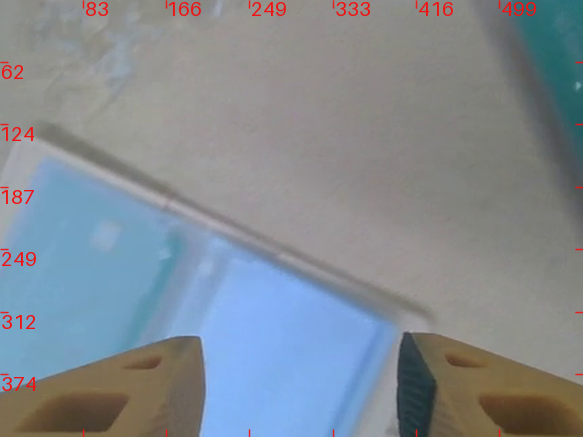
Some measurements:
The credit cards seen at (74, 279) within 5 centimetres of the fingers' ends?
No.
